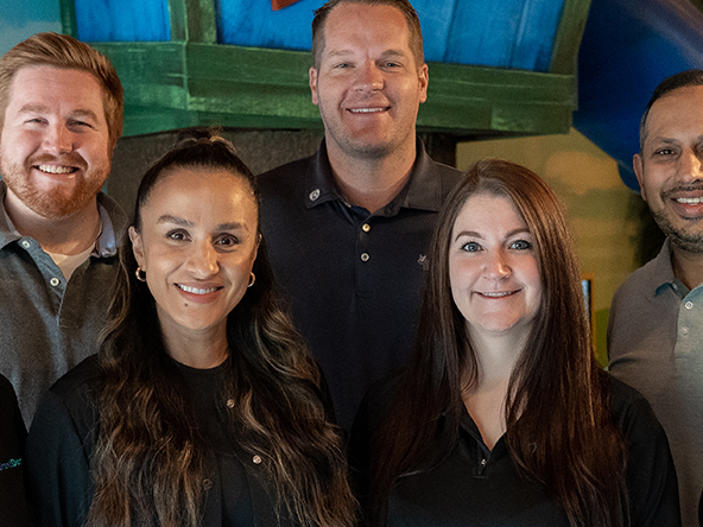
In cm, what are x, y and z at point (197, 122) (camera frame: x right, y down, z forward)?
(-45, -41, 334)

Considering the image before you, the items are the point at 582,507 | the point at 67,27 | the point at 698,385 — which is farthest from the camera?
the point at 67,27

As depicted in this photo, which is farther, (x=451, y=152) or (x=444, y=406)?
(x=451, y=152)

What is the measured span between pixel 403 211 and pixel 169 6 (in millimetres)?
1002

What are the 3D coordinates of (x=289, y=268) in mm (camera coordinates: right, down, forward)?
(-156, 14, 2841)

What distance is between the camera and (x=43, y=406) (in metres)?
2.01

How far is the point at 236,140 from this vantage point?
4031mm

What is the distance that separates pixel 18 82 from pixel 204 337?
0.86 meters

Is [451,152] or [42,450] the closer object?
[42,450]

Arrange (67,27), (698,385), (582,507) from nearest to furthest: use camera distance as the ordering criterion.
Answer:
(582,507), (698,385), (67,27)

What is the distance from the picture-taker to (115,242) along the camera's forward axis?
2600mm

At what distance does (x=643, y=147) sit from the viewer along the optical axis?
278 cm

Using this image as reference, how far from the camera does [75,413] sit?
1975mm

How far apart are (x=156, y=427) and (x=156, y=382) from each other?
95 mm

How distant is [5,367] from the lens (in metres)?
2.44

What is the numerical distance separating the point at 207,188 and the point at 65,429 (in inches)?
19.4

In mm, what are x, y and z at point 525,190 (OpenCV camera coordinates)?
(312, -131, 2020)

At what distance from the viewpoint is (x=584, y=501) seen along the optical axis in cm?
192

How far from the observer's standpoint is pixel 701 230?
258 cm

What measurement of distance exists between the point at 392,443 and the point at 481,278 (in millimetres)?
345

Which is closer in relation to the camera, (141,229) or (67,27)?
(141,229)

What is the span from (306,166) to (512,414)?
44.2 inches

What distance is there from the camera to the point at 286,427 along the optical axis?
2.06 m
